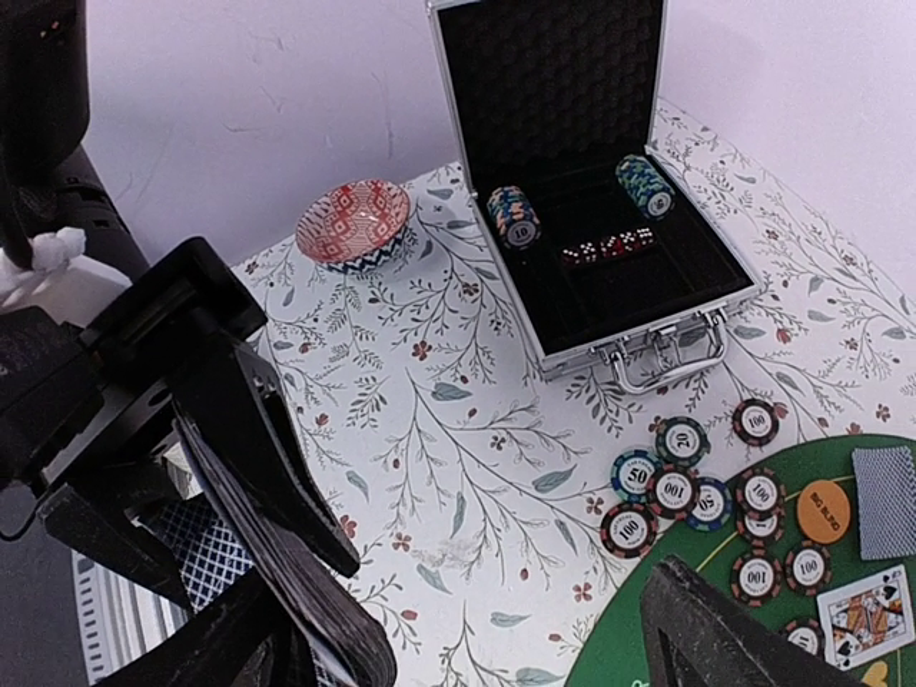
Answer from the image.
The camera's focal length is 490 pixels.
Question: How far apart sideways are the gripper tips and the orange round BIG BLIND button, and in what direction, in millimetres? A rough figure will do. Tell me briefly.
Answer: 265 mm right, approximately.

Question: The black case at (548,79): lateral and vertical shift needed to align the TCP, in millimetres? A rough figure will do. Reply in plain English.
Answer: Needs 79 mm right and 133 mm up to point at the black case.

Question: Robot, how far forward along the tool axis is the orange round BIG BLIND button from your fingertips, in millimetres? A rough figure will do. Tell me briefly.
Answer: 128 mm or so.

Question: What's the depth to the black case, in millimetres? A rough figure will do. Tell me briefly.
Answer: 387 mm, roughly.

